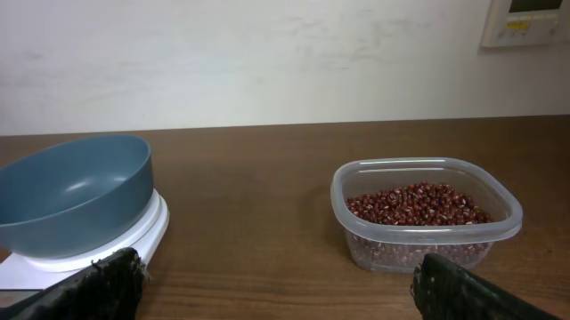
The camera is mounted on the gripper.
How far do the fingertips need to slide left or right to match up with the scale located at [28, 274]?
A: left by 25.1 centimetres B: right by 25.1 centimetres
Answer: A
Determine the axial distance between the fingertips and the bowl located at [76, 189].
A: 13.5 centimetres B: 76.9 centimetres C: 43.1 centimetres D: 24.1 centimetres
Answer: D
I need to center on the bowl located at [76, 189]. Shift left or right?
A: right B: left
Answer: B
